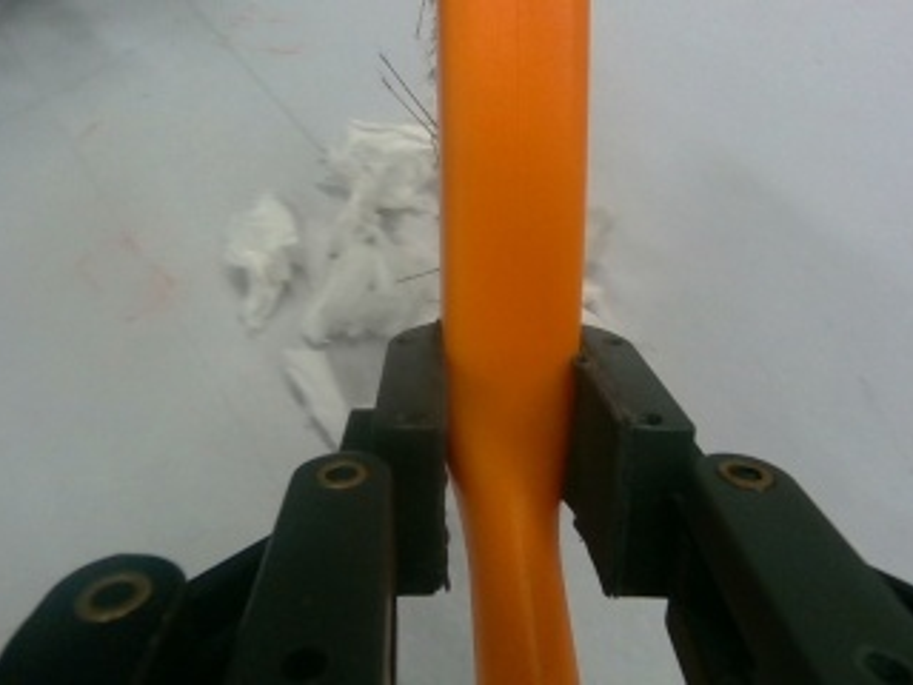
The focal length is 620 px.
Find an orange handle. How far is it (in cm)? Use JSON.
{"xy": [512, 41], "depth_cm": 8.4}
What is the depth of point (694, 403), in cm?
20.8
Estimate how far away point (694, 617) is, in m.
0.07
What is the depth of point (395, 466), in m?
0.08
